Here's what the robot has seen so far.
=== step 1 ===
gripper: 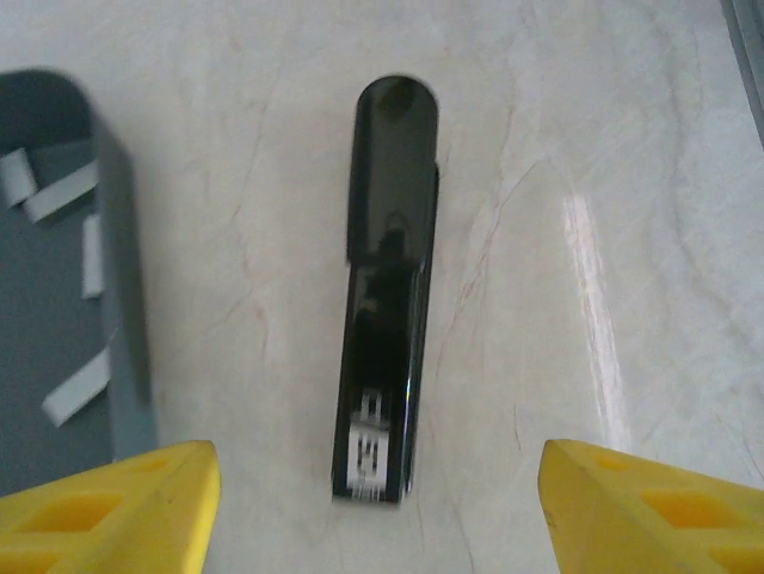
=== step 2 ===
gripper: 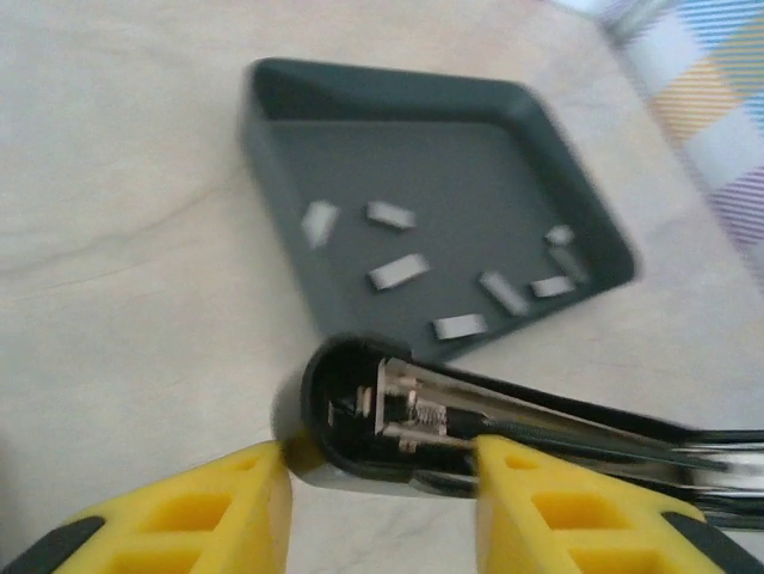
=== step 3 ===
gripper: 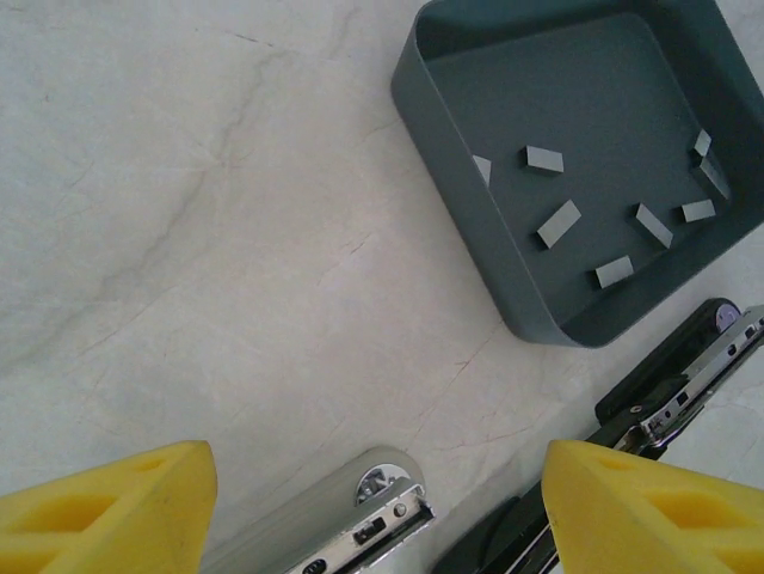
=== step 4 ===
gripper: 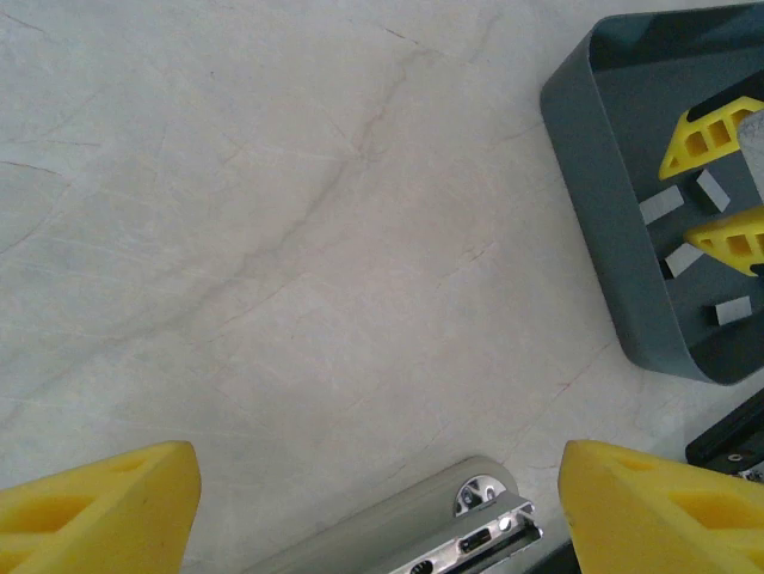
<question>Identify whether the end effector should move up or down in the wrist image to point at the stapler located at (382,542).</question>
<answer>down</answer>
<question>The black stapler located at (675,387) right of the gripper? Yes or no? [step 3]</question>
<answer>yes</answer>
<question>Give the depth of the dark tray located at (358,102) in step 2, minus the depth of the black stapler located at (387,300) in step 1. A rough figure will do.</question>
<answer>14 cm</answer>
